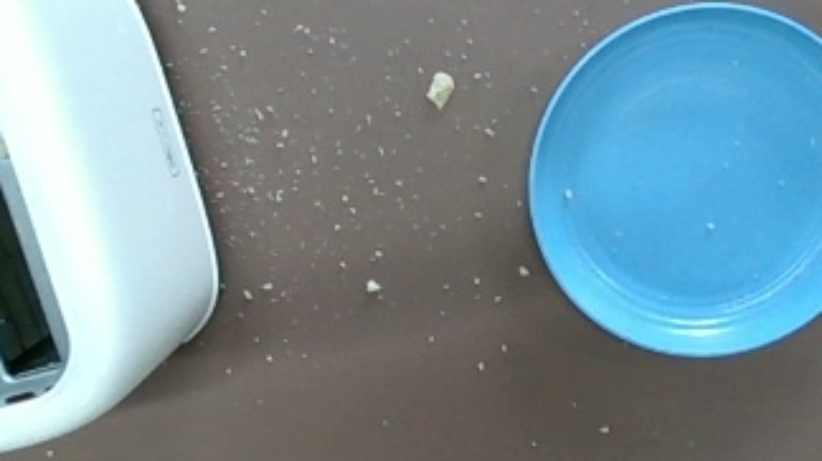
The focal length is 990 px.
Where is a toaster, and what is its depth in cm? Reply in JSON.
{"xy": [3, 69], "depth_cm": 40.2}
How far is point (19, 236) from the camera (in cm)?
42.7
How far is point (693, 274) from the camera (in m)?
0.567
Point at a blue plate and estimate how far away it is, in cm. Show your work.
Pixel: (706, 163)
Edge pixels: (709, 3), (709, 355)
Size in pixels = 355 - 3 = 352 px
Real size ≈ 19.8 cm
Depth = focal length * real size / size in pixels = 990 * 19.8 / 352 = 55.7 cm
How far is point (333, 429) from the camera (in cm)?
59.1
